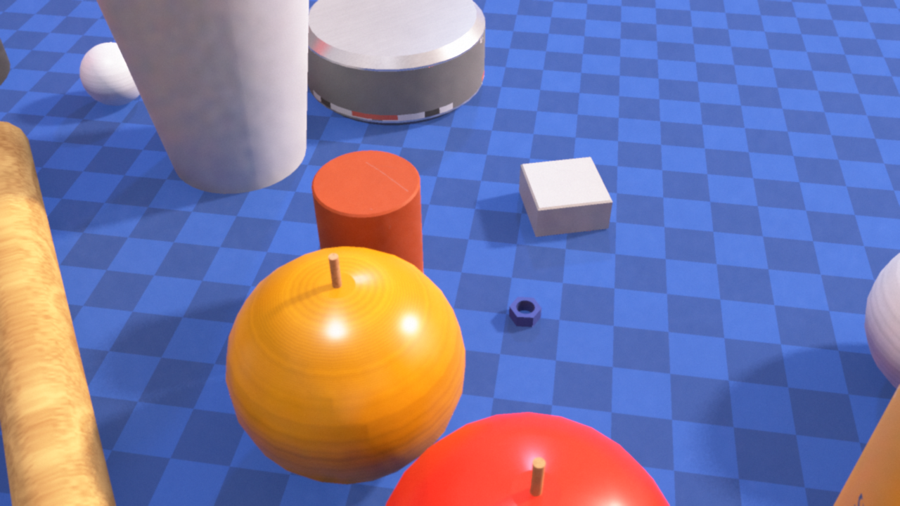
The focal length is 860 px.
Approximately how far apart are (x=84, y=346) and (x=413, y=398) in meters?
0.136

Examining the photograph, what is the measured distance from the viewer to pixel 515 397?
0.274 metres

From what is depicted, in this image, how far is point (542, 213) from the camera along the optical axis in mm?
323

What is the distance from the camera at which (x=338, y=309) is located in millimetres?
219

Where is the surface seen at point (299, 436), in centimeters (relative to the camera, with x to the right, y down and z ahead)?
(-3.8, 4.6, 21.6)

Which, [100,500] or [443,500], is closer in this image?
[443,500]

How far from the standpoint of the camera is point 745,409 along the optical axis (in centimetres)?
27.0

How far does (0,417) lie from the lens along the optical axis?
24.6cm

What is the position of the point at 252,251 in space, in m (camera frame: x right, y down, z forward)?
(-0.075, -0.001, 0.326)

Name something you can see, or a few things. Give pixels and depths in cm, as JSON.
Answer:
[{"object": "block", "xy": [564, 197], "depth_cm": 32.6}, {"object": "can", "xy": [395, 57], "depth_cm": 36.5}]

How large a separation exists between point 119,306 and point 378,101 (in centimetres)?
14.0

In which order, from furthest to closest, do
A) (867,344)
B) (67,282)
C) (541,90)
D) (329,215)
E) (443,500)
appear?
1. (541,90)
2. (67,282)
3. (867,344)
4. (329,215)
5. (443,500)

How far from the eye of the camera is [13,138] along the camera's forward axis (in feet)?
1.126

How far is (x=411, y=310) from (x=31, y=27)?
1.135 feet

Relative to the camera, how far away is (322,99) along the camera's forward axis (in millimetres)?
392

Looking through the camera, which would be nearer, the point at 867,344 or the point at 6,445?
the point at 6,445

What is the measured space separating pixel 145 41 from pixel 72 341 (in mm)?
106

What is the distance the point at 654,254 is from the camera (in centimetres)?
32.4
